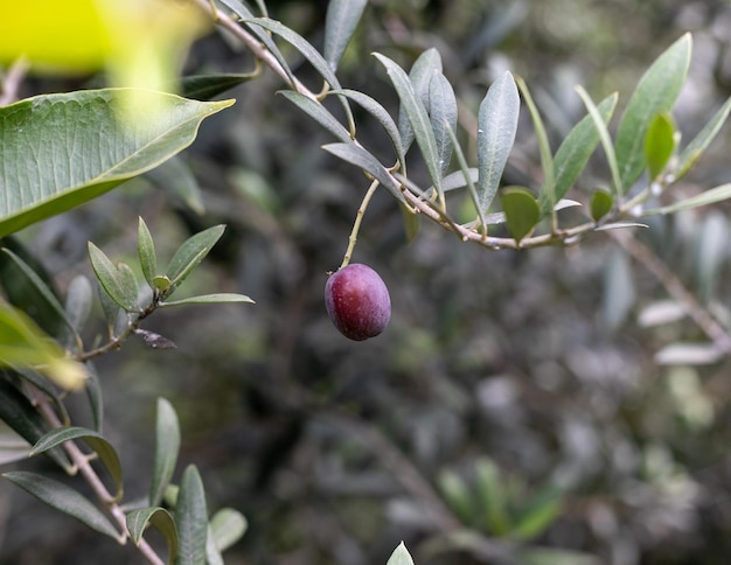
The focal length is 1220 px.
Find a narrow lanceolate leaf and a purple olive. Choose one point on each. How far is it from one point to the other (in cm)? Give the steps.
Narrow lanceolate leaf: pixel (649, 106), depth: about 33.6 cm
Purple olive: pixel (357, 301), depth: about 33.7 cm
Difference in the image plane: about 9.7 cm
Depth difference = 33.7 - 33.6 = 0.1 cm
Total distance = sqrt(difference in the image plane^2 + depth difference^2) = sqrt(9.7^2 + 0.1^2) = 9.7 cm
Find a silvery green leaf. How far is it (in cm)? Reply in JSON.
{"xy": [495, 135], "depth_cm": 34.2}
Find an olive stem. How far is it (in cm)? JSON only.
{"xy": [359, 223], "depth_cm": 32.7}
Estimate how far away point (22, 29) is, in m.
0.177
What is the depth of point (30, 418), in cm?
35.4
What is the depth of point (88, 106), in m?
0.307
